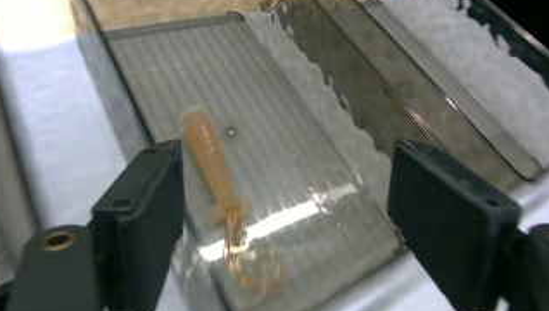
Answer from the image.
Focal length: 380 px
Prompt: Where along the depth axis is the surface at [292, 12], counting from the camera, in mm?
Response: 294 millimeters

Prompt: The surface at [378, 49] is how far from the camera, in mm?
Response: 279 millimeters

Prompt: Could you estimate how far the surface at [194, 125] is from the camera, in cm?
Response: 25.6 centimeters

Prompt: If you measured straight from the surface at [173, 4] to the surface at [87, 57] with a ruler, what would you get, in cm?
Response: 8.9 centimeters

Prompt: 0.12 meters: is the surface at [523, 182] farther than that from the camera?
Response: yes

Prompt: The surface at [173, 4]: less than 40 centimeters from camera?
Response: yes

